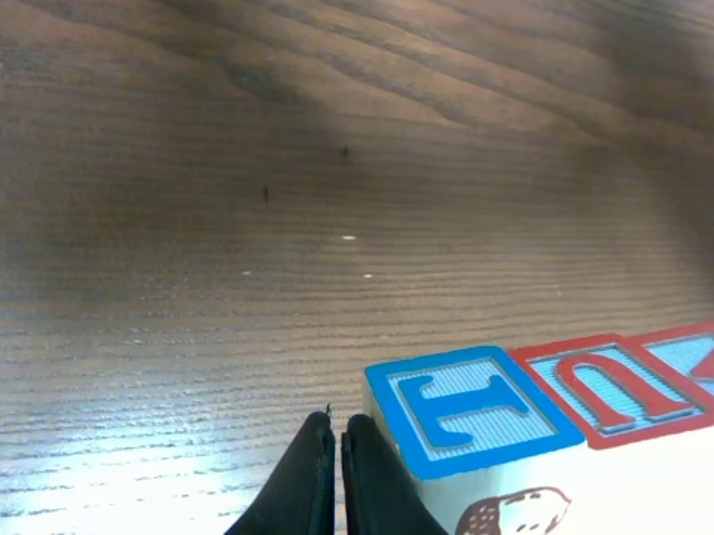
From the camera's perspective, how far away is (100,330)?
159mm

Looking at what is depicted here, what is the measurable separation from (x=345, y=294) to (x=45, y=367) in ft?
0.355

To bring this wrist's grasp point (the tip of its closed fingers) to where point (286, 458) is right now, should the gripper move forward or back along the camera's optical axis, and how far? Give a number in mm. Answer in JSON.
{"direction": "back", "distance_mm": 21}

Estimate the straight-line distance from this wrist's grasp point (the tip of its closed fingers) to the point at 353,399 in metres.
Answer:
0.103

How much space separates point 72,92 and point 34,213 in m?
0.042

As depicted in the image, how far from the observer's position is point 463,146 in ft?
0.734

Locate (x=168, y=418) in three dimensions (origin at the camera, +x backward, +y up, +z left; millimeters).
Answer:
(-167, -53, 66)

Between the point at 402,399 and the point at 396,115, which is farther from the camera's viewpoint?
the point at 396,115

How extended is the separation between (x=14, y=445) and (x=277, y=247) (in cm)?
10.8

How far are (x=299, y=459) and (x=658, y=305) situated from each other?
0.892 ft

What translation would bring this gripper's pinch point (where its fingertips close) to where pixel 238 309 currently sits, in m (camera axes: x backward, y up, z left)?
(-0.083, 0.018, 0.040)

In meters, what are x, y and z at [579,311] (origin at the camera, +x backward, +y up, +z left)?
(-0.251, -0.023, -0.114)

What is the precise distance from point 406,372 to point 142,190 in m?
0.121

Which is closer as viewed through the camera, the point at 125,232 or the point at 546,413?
the point at 546,413

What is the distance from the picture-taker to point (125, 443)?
6.34 inches

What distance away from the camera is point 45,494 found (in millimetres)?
151

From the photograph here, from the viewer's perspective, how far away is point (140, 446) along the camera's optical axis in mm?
163

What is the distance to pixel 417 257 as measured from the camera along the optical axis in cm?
21.1

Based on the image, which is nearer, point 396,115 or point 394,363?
point 394,363

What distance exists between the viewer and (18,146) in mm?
150

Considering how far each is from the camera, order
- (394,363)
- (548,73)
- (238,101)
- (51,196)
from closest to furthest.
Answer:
1. (394,363)
2. (51,196)
3. (238,101)
4. (548,73)

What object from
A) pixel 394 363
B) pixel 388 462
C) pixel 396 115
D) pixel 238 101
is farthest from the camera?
pixel 396 115

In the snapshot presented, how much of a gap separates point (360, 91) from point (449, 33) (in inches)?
2.24

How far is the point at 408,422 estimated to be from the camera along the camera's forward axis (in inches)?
3.20

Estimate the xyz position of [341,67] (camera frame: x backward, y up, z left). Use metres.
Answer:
(-0.199, 0.083, 0.007)

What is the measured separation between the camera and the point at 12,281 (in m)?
0.149

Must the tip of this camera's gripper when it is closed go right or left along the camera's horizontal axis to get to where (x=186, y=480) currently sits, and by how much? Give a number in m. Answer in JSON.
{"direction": "left", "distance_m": 0.056}
